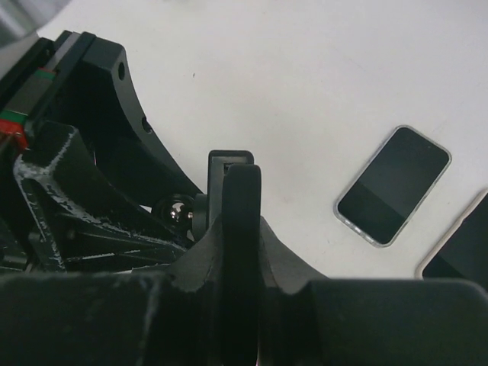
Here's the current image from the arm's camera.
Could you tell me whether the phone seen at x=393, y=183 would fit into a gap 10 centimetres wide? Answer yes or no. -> yes
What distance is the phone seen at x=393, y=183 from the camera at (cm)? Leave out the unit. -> 34.9
